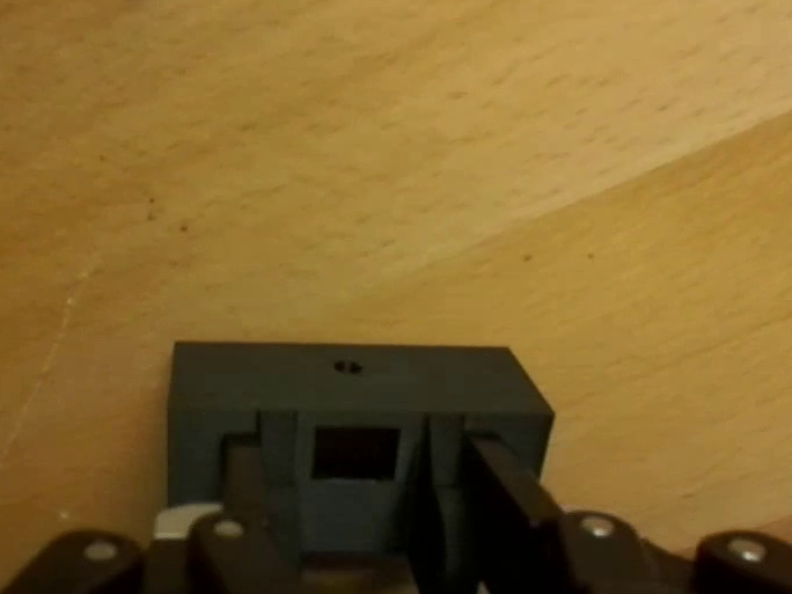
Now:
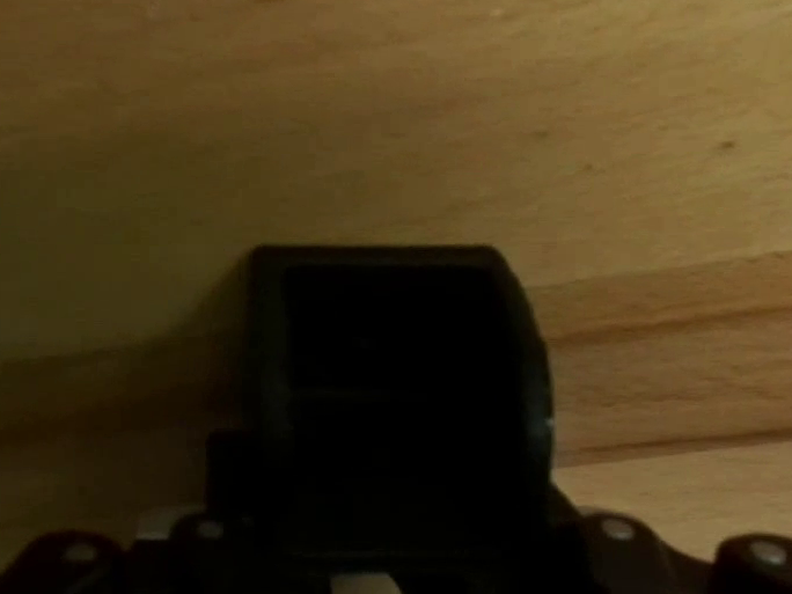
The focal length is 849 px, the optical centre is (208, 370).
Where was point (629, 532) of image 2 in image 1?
on the gripper
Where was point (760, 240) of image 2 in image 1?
hidden
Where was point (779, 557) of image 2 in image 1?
on the gripper
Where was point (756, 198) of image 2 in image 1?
hidden
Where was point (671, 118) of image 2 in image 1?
hidden
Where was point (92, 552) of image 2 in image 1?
on the gripper
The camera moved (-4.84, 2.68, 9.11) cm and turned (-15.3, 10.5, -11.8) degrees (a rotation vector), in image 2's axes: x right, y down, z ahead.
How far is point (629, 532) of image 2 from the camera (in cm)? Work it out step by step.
In image 1: it moves with the camera, so can't triangulate
Estimated depth ≈ 12.5 cm
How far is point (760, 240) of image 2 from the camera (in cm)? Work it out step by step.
In image 1: hidden, so can't triangulate
Estimated depth ≈ 14.7 cm
